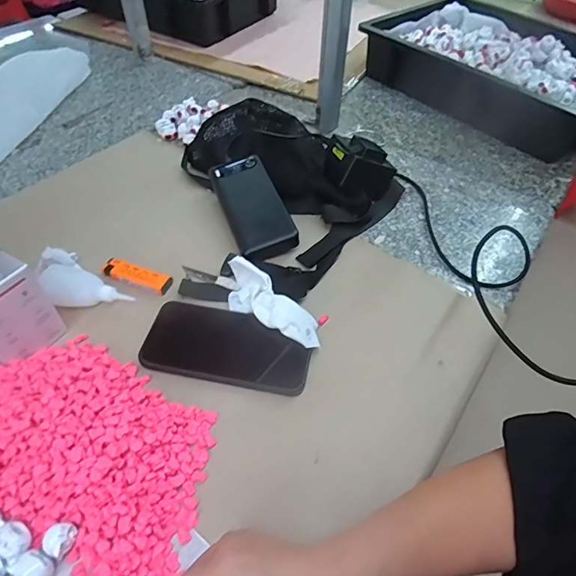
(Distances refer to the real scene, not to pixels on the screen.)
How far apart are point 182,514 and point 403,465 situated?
0.615 feet

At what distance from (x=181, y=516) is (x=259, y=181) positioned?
383 millimetres

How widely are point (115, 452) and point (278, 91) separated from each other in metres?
0.713

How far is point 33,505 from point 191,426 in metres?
0.125

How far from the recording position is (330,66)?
64.4 cm

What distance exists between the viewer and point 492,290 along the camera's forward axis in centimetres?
48.4

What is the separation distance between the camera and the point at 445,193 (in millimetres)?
605

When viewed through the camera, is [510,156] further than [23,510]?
Yes

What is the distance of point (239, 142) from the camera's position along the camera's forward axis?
23.32 inches

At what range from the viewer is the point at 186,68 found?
0.866 m

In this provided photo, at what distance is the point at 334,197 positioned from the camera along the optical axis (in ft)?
1.812

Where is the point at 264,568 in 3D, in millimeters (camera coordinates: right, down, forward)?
(-13, 161, 243)

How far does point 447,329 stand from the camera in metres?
0.445

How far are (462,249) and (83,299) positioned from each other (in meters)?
0.448

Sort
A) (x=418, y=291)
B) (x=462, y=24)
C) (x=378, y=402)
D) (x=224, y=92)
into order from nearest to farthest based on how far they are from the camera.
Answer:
(x=378, y=402) → (x=418, y=291) → (x=224, y=92) → (x=462, y=24)

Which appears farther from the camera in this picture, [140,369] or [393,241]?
[393,241]

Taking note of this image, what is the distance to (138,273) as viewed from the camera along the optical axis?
48.0cm

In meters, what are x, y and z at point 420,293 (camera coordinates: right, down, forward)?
(0.151, 0.006, 0.476)

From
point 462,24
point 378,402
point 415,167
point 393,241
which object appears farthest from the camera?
point 462,24

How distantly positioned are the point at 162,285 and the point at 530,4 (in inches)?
54.67

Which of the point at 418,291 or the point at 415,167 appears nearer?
the point at 418,291

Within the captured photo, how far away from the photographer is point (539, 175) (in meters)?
0.649

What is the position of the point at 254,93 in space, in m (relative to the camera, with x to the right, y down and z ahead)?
(-0.065, -0.377, 0.813)
